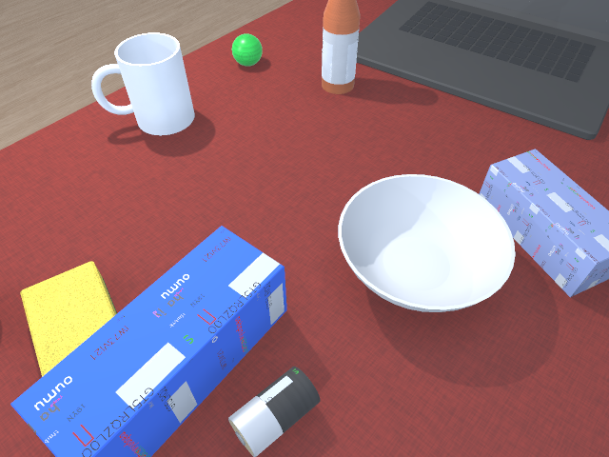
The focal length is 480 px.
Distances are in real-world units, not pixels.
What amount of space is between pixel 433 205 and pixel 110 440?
345 millimetres

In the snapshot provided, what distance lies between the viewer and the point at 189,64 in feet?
2.26

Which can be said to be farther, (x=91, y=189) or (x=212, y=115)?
(x=212, y=115)

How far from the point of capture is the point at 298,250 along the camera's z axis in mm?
469

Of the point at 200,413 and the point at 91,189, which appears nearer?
the point at 200,413

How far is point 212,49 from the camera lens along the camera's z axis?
715 millimetres

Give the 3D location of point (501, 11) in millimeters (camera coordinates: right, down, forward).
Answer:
(315, -345, 760)

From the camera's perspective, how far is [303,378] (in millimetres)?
351

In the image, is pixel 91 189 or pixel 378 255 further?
pixel 91 189

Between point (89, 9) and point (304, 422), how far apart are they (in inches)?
105.10

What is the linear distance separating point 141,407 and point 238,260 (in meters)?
0.13

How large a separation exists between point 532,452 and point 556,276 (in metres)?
0.17

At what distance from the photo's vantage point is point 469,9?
770 millimetres

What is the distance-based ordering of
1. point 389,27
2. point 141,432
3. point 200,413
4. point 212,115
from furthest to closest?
point 389,27
point 212,115
point 200,413
point 141,432

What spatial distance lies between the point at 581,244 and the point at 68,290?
0.44m

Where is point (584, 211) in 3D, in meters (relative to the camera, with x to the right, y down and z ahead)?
(0.254, -0.015, 0.431)

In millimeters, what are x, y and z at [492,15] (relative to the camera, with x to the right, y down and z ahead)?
(299, -338, 757)

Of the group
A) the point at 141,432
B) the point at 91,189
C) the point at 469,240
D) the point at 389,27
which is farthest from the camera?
the point at 389,27

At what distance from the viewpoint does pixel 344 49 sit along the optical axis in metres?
0.59

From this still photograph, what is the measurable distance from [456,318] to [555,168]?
0.604 feet

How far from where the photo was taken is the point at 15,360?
396 millimetres

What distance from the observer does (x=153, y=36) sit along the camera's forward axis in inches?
22.05

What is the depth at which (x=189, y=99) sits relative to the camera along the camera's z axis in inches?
23.04
